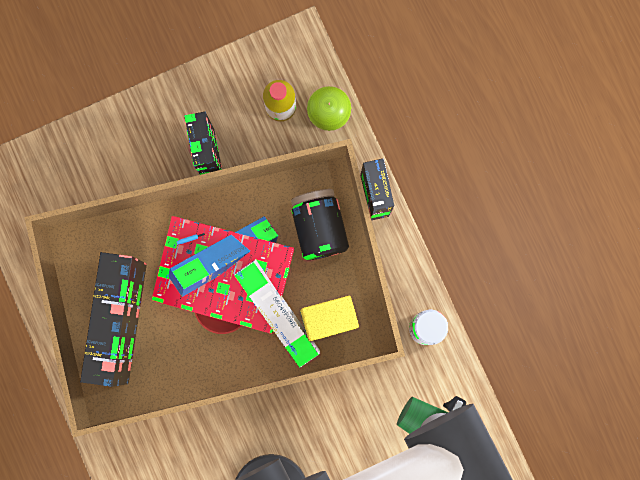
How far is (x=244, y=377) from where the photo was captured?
7.137 ft

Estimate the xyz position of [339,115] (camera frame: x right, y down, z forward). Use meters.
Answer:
(0.036, -0.229, 2.155)

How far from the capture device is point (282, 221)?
2.20 meters

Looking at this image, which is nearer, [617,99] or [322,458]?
[322,458]

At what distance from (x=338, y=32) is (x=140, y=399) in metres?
1.35

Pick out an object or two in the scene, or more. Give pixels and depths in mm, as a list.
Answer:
- jar (428,327): 2068 mm

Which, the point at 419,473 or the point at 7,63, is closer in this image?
the point at 419,473

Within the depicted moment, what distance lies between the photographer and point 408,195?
10.175 ft

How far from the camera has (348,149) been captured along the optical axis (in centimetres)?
209.7

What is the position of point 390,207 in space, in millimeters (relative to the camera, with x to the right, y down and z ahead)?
(124, -57, 2051)

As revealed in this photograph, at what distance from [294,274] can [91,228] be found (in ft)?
1.29

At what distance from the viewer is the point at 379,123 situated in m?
3.12

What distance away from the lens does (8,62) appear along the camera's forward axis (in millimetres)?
3137

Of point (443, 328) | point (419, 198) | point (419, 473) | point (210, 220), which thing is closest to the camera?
point (419, 473)

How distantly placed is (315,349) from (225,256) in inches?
9.22

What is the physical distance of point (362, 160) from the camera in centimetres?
221.6

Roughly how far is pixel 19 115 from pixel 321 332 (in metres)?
1.41

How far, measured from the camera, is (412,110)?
3.12 m
